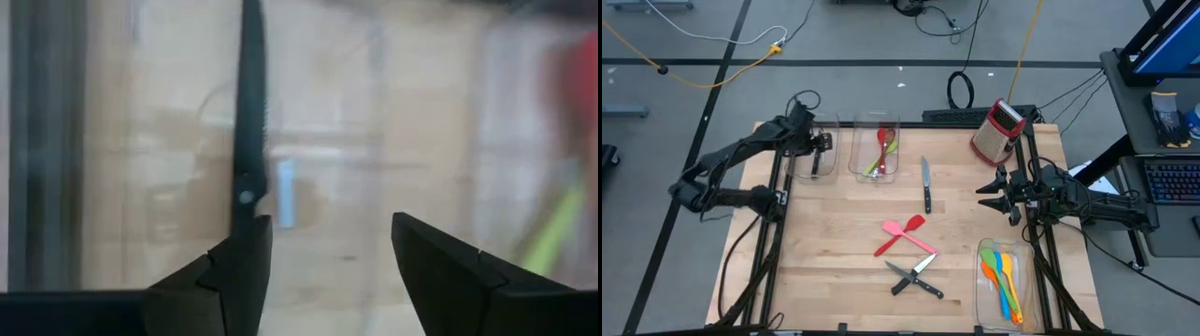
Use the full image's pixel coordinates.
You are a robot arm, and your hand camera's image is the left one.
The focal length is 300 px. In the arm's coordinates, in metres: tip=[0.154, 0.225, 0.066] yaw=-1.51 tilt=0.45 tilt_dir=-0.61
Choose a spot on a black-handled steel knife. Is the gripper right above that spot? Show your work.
Black-handled steel knife: at (250, 112)
Spot straight below the gripper: (284, 203)
Gap right in the image: about -0.021 m
Gap up in the image: about 0.052 m
Image right, in the arm's axes = (cos(yaw), sin(yaw)) = (cos(-1.51), sin(-1.51)) = (0.061, -0.998)
Image up, in the arm's axes = (-sin(yaw), cos(yaw)) = (0.998, 0.061)
Move = gap right * image right + gap up * image up = -0.021 * (0.061, -0.998) + 0.052 * (0.998, 0.061) = (0.051, 0.024) m
New position = tip + move = (0.154, 0.225) + (0.051, 0.024) = (0.205, 0.249) m
Length of the move = sqrt(0.051^2 + 0.024^2) = 0.056 m
Lined up (within 0.02 m)? 0.056 >= 0.02, so no
